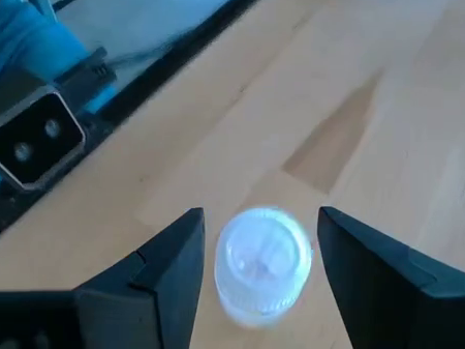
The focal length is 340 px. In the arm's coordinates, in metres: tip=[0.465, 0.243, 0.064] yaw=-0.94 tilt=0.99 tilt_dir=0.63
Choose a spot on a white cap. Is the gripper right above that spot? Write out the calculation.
White cap: at (264, 246)
Going straight down, the gripper lands at: (266, 226)
Error right in the picture ≈ -0.002 m
Error up in the picture ≈ -0.007 m
Picture right, in the arm's axes = (cos(yaw), sin(yaw)) = (cos(-0.94), sin(-0.94)) = (0.590, -0.808)
Picture up, in the arm's axes = (-sin(yaw), cos(yaw)) = (0.808, 0.590)
Move = error right × picture right + error up × picture up = -0.002 × (0.590, -0.808) + (-0.007) × (0.808, 0.590) = (-0.007, -0.003) m
New position = tip + move = (0.465, 0.243) + (-0.007, -0.003) = (0.458, 0.240) m
Length of the move = √((-0.007)² + (-0.003)²) = 0.008 m
Lined up (within 0.02 m)? 0.008 < 0.02, so yes
